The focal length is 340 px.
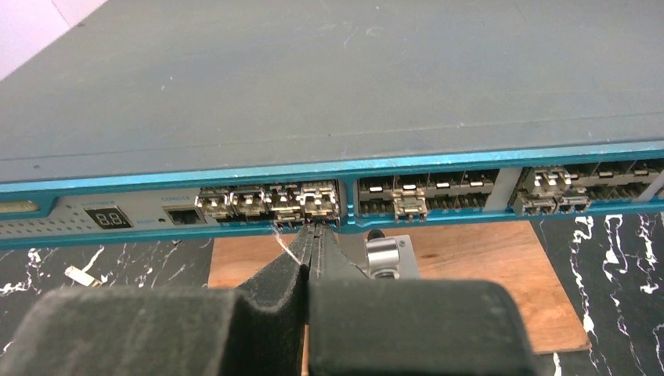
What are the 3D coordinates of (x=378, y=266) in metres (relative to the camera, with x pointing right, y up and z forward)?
(0.051, -0.084, 0.377)

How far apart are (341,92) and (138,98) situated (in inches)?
4.28

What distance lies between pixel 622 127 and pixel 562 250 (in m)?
0.391

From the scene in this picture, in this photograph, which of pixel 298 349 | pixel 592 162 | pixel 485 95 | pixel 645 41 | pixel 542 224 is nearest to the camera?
pixel 298 349

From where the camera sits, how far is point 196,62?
204 mm

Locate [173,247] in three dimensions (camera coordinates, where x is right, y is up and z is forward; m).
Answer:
(-0.230, -0.081, 0.487)

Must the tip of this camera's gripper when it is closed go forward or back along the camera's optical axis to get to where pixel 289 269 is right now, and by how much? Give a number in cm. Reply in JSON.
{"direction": "back", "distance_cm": 5.7}

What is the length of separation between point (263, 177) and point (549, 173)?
0.363ft

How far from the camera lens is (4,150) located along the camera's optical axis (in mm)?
158

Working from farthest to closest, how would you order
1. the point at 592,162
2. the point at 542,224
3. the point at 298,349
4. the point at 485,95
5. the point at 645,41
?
the point at 542,224 > the point at 645,41 > the point at 485,95 > the point at 592,162 > the point at 298,349

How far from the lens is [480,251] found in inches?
17.51

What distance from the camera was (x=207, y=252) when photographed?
1.571 ft

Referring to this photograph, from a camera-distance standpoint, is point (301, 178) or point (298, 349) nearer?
point (298, 349)

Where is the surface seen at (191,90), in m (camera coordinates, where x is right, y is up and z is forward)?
(-0.075, 0.054, 0.180)

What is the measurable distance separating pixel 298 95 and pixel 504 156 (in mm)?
97

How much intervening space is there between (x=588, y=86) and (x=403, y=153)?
97 millimetres

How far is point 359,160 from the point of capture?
13.2 centimetres

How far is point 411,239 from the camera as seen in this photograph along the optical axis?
46.0cm

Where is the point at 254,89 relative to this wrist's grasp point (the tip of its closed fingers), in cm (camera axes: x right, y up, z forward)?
(-3.3, 7.0, 2.5)

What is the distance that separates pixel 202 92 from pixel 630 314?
51.7 centimetres

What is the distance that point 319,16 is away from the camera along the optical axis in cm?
23.9

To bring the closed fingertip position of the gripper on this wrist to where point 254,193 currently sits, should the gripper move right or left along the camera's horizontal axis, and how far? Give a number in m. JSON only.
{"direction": "left", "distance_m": 0.023}

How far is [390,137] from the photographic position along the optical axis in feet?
0.457

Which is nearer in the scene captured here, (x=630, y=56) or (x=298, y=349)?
(x=298, y=349)

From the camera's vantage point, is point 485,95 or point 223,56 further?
point 223,56

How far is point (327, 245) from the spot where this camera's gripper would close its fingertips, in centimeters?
3.8

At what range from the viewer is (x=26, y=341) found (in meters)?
0.030
